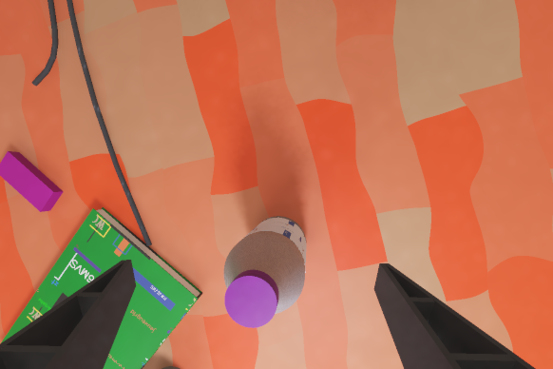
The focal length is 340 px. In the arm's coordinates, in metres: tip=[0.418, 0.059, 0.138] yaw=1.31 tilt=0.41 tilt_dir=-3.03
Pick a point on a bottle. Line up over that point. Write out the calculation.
Bottle: at (270, 260)
Going straight down, the gripper lands at: (289, 213)
Error right in the picture ≈ -0.004 m
Error up in the picture ≈ -0.016 m
Picture right, in the arm's axes = (cos(yaw), sin(yaw)) = (cos(1.31), sin(1.31)) = (0.258, 0.966)
Picture up, in the arm's axes = (-sin(yaw), cos(yaw)) = (-0.966, 0.258)
Move = error right · picture right + error up · picture up = -0.004 · (0.258, 0.966) + (-0.016) · (-0.966, 0.258) = (0.014, -0.008) m
New position = tip + move = (0.418, 0.059) + (0.014, -0.008) = (0.432, 0.051) m
Distance to move = √(0.014² + (-0.008)²) = 0.016 m
Lined up to begin with (within 0.02 m)? 0.016 < 0.02, so yes
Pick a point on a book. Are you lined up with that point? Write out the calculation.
Book: at (143, 313)
Going straight down, the gripper lands at: (289, 213)
Error right in the picture ≈ -0.161 m
Error up in the picture ≈ -0.115 m
Picture right, in the arm's axes = (cos(yaw), sin(yaw)) = (cos(1.31), sin(1.31)) = (0.258, 0.966)
Picture up, in the arm's axes = (-sin(yaw), cos(yaw)) = (-0.966, 0.258)
Move = error right · picture right + error up · picture up = -0.161 · (0.258, 0.966) + (-0.115) · (-0.966, 0.258) = (0.070, -0.185) m
New position = tip + move = (0.418, 0.059) + (0.070, -0.185) = (0.488, -0.126) m
Distance to move = √(0.070² + (-0.185)²) = 0.198 m
Lined up (within 0.02 m)? 0.198 ≥ 0.02, so no
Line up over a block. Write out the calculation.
Block: at (28, 181)
Going straight down, the gripper lands at: (289, 213)
Error right in the picture ≈ -0.304 m
Error up in the picture ≈ 0.032 m
Picture right, in the arm's axes = (cos(yaw), sin(yaw)) = (cos(1.31), sin(1.31)) = (0.258, 0.966)
Picture up, in the arm's axes = (-sin(yaw), cos(yaw)) = (-0.966, 0.258)
Move = error right · picture right + error up · picture up = -0.304 · (0.258, 0.966) + 0.032 · (-0.966, 0.258) = (-0.109, -0.285) m
New position = tip + move = (0.418, 0.059) + (-0.109, -0.285) = (0.309, -0.226) m
Distance to move = √((-0.109)² + (-0.285)²) = 0.305 m
Lined up to begin with (within 0.02 m)? 0.305 ≥ 0.02, so no
